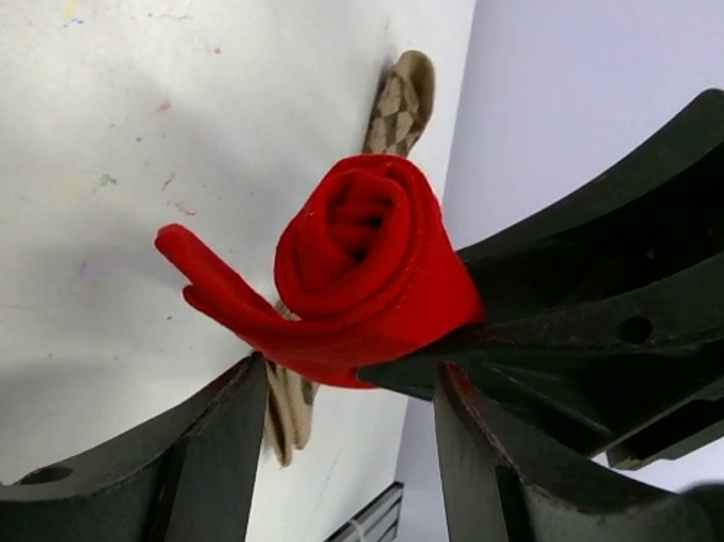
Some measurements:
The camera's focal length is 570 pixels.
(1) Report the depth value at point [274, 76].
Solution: approximately 28.4 cm
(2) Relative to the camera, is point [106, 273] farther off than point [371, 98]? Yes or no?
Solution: no
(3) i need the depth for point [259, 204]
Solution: approximately 28.7 cm
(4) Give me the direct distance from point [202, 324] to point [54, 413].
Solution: approximately 8.1 cm
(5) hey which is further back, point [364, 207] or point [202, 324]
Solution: point [202, 324]
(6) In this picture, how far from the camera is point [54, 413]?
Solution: approximately 18.2 cm
